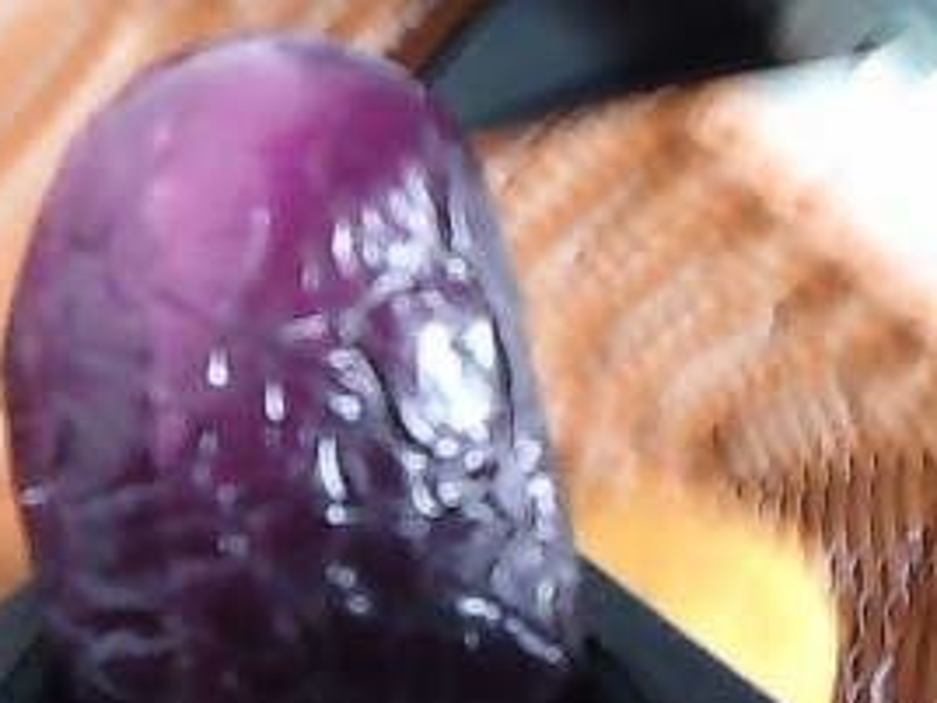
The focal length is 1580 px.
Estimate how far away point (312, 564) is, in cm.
9.4
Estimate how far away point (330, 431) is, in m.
0.094
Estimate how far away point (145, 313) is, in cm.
9.5
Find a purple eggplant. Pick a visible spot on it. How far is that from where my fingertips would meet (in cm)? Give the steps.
Where the fingertips would meet: pixel (318, 602), depth ≈ 13.3 cm
Purple eggplant: pixel (295, 487), depth ≈ 9.4 cm
Ahead = object depth − fingertip depth = 9.4 − 13.3 = -3.9 cm
Right of the fingertips ≈ -0.1 cm
Down from the fingertips ≈ -1.5 cm
Straight-line distance = √(ahead² + right² + down²) = √((-3.9)² + (-0.1)² + (-1.5)²) = 4.2 cm
